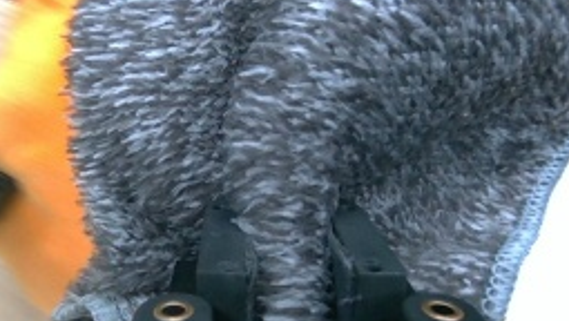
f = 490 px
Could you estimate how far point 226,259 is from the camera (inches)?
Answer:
It's roughly 3.0 in from the lens.
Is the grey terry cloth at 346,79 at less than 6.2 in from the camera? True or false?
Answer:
true
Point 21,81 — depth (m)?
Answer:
Somewhere near 0.103 m.
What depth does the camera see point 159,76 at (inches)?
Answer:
Estimated at 3.6 in.
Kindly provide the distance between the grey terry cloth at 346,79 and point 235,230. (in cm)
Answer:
The distance is about 3.3 cm.
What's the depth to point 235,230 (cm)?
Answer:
I'd say 8.5 cm.
